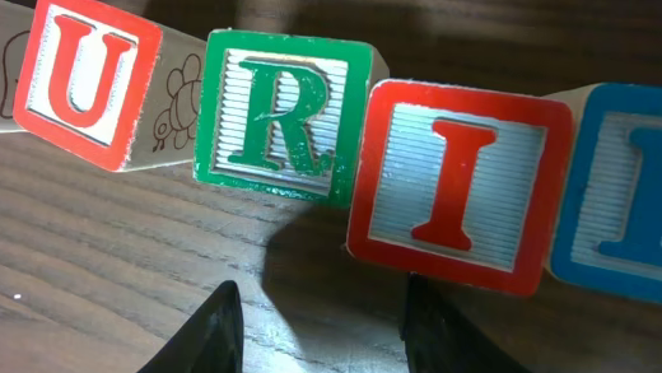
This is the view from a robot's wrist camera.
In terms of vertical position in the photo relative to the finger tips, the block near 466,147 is further up.
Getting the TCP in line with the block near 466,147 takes 2 cm right and 5 cm up.
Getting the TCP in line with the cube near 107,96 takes 4 cm left and 5 cm up.
